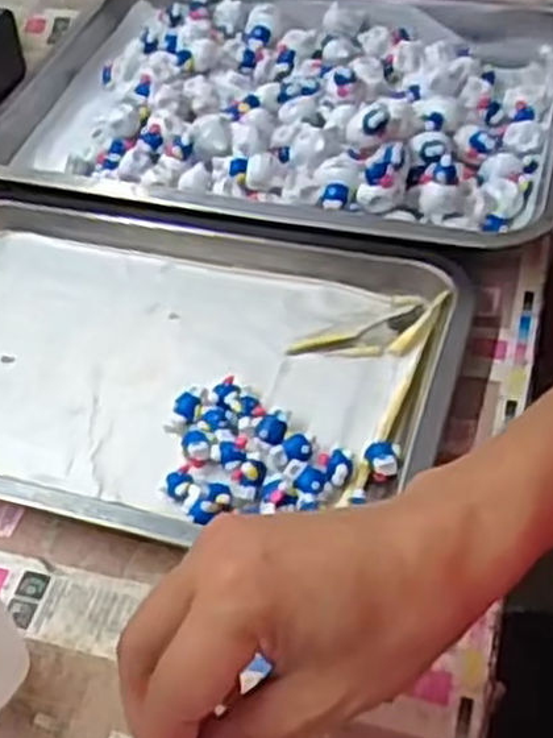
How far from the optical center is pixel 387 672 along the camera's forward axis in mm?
299

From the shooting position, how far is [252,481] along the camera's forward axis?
0.44 metres

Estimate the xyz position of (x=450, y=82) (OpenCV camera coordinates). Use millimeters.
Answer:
(105, -175, 633)

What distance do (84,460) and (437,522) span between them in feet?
0.69

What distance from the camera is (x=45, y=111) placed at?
66.4cm

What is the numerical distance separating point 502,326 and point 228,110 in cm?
23.6

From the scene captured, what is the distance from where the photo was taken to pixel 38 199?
23.02 inches

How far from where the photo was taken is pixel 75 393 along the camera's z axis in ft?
1.65

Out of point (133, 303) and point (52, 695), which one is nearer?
point (52, 695)

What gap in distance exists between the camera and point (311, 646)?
29.2 centimetres

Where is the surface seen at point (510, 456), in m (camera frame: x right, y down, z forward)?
(0.078, 0.030, 0.341)

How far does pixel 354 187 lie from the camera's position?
555 millimetres

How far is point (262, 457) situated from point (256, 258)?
0.15 metres

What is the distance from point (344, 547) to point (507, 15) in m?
0.49

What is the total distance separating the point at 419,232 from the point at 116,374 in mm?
172

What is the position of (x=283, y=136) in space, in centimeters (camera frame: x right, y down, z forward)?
(0.3, -14.0, 61.2)

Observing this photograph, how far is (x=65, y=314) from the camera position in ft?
1.81

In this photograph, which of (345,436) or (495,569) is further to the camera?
(345,436)

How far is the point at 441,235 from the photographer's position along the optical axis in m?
0.52

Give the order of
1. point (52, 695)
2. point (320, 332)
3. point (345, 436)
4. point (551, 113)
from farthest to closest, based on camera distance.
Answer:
point (551, 113) → point (320, 332) → point (345, 436) → point (52, 695)

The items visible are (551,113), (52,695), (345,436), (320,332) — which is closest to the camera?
(52,695)

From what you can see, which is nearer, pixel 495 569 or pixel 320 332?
pixel 495 569

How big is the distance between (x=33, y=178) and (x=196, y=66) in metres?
0.15
